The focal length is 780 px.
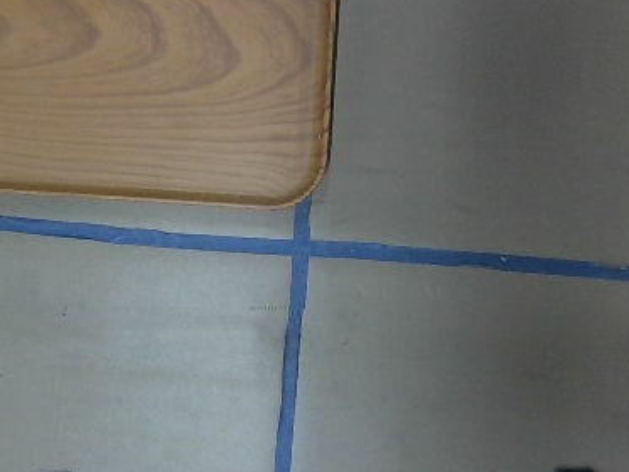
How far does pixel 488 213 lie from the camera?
48.4 cm

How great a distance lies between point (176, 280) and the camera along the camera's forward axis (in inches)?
19.14

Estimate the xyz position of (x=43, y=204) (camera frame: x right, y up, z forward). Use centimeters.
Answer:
(-17.2, 2.0, 48.2)

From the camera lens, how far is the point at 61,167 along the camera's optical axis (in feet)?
1.57

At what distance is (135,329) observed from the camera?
0.49 metres

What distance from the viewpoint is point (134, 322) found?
0.49 metres

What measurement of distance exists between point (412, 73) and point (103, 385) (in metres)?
0.27

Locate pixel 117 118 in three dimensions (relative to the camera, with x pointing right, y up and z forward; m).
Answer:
(-0.123, 0.073, 0.476)

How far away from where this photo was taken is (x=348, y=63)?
0.48 meters

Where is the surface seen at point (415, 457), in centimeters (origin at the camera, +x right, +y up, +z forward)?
(6.2, -13.7, 49.5)

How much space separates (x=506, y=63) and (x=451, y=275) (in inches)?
5.22

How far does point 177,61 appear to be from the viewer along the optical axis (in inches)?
18.63

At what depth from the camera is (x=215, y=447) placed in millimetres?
494

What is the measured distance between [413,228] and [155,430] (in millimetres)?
206

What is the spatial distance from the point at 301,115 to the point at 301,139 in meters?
0.01

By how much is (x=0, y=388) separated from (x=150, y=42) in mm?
241

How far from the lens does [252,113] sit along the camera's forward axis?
476 mm

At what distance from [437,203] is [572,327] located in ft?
0.36
